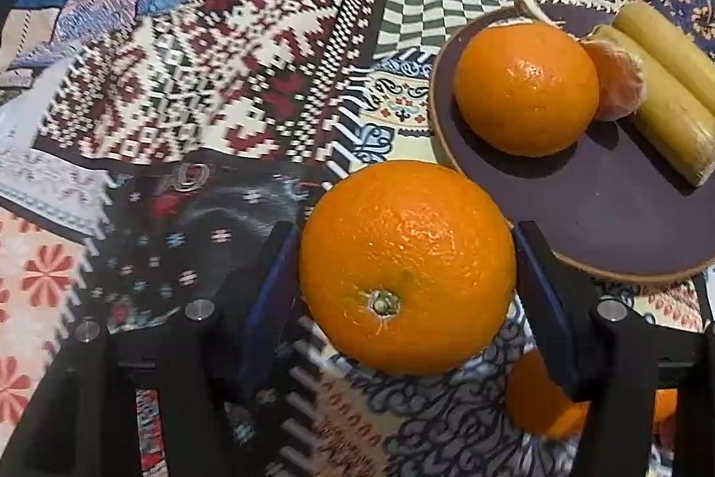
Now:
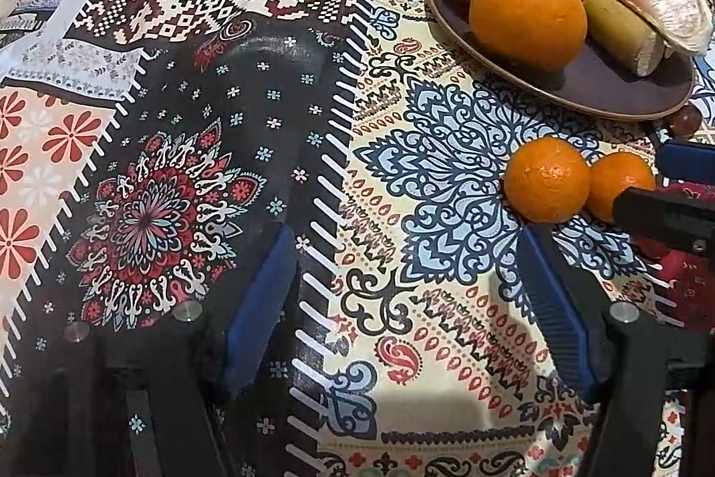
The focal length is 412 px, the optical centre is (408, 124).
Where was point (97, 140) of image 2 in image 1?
[71, 284]
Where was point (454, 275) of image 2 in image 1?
out of view
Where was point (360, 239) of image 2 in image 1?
[337, 460]
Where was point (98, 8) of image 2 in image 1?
[63, 110]
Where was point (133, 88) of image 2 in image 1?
[101, 221]
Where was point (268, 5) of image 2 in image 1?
[229, 135]
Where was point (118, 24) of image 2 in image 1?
[84, 131]
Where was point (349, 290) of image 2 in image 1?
out of view
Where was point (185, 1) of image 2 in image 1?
[147, 109]
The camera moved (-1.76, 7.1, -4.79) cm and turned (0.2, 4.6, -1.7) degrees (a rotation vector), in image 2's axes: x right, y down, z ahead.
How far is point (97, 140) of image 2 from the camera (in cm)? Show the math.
In image 1: (71, 284)
Lens distortion: too large to triangulate
Depth by eye ≈ 18.2 cm
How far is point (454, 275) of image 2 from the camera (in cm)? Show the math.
In image 1: out of view, so can't triangulate
Depth by eye ≈ 14.3 cm
